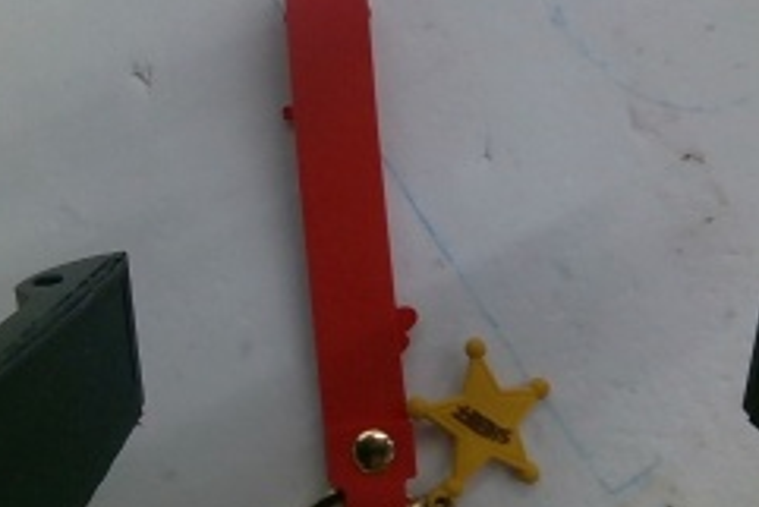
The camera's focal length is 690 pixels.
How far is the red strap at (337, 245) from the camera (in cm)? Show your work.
True span ≈ 1.5 cm
Edge pixels: (308, 249), (386, 241)
Span in the image = √((386 − 308)² + (249 − 241)²) = 78 px
Distance from the camera = focal length × true span ÷ span in the image = 690 × 1.5 ÷ 78 = 13.3 cm
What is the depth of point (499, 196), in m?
0.146
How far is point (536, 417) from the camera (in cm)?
13.9
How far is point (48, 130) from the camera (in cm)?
13.7
